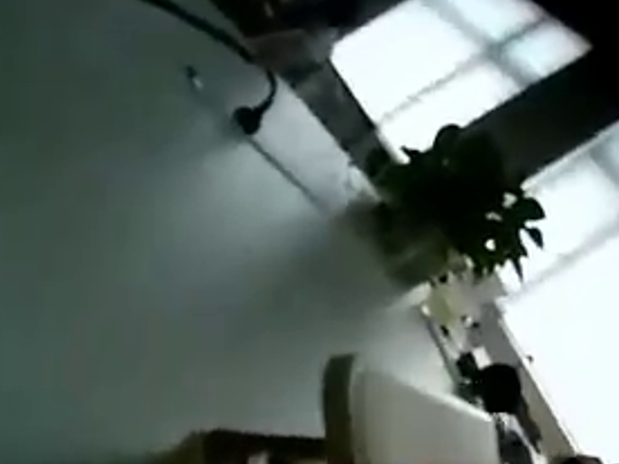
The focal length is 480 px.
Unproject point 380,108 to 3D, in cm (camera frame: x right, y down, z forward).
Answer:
(53.7, -97.8, 358.1)

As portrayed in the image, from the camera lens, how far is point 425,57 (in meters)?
3.609

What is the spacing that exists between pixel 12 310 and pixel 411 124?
345.5 centimetres

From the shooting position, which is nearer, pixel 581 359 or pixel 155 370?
pixel 155 370

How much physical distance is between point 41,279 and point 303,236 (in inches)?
13.54

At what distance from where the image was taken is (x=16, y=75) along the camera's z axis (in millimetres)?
188

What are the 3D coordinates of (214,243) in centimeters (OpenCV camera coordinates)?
(-5.9, 0.6, 28.5)

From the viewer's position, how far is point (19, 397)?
0.108 m

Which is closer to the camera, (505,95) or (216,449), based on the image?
(216,449)

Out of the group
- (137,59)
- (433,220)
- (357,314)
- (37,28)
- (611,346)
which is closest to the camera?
(37,28)

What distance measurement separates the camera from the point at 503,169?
0.993m

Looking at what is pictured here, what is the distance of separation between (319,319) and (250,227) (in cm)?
9.0

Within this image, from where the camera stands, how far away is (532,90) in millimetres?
2921

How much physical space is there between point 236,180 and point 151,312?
0.725ft

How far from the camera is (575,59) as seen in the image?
2855 mm

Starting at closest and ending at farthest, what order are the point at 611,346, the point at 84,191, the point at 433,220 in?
the point at 84,191
the point at 433,220
the point at 611,346

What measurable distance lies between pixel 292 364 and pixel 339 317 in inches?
5.59

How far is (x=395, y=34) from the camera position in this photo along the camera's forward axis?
388.1cm

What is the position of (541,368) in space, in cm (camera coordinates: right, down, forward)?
(124.0, 73.0, 222.2)

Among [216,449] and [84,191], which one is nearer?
[216,449]

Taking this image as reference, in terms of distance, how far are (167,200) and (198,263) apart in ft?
0.138

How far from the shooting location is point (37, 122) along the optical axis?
0.187 metres

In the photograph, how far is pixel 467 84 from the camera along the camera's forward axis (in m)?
3.284
